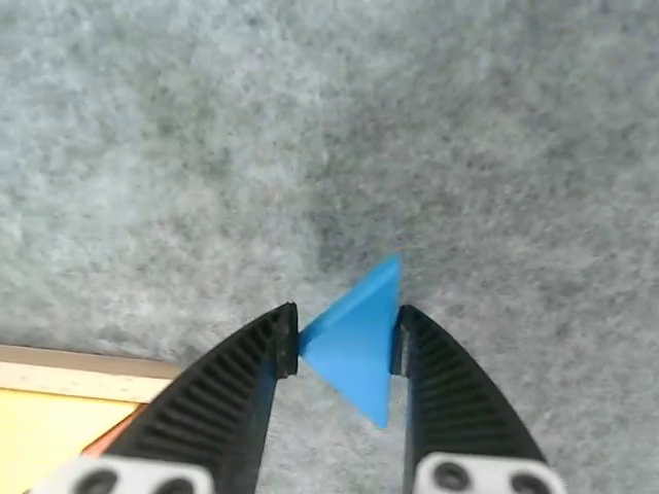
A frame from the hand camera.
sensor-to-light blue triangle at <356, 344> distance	12.3 centimetres
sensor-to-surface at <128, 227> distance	13.7 centimetres
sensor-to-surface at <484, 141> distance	12.5 centimetres
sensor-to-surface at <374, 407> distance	13.5 centimetres
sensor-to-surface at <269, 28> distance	11.8 centimetres
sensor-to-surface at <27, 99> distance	12.6 centimetres
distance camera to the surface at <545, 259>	13.5 centimetres
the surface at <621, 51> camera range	11.6 centimetres
